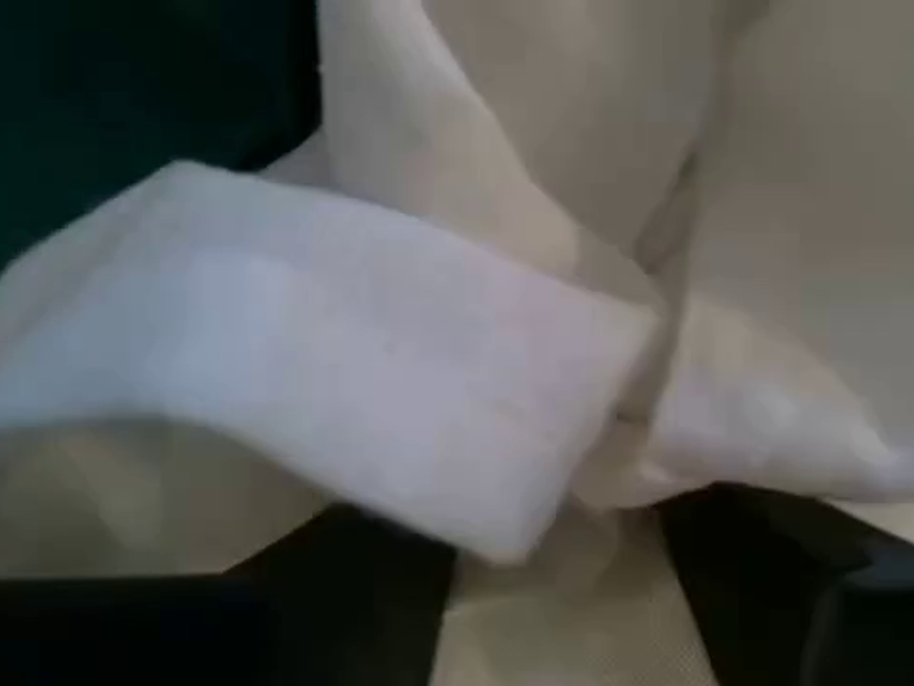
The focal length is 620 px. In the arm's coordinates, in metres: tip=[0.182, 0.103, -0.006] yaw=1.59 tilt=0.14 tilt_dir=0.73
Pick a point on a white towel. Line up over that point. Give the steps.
White towel: pixel (362, 363)
Spot straight below the gripper: (564, 450)
Gap right in the picture ~ -0.030 m
Gap up in the picture ~ 0.030 m
Picture right, in the arm's axes = (cos(yaw), sin(yaw)) = (cos(1.59), sin(1.59)) = (-0.019, 1.000)
Picture up, in the arm's axes = (-sin(yaw), cos(yaw)) = (-1.000, -0.019)
Move = gap right * picture right + gap up * picture up = -0.030 * (-0.019, 1.000) + 0.030 * (-1.000, -0.019) = (-0.029, -0.031) m
Goal = tip + move = (0.182, 0.103) + (-0.029, -0.031) = (0.153, 0.072) m
Length of the move = sqrt((-0.029)**2 + (-0.031)**2) = 0.042 m
Lined up already (within 0.02 m)? 0.042 >= 0.02, so no
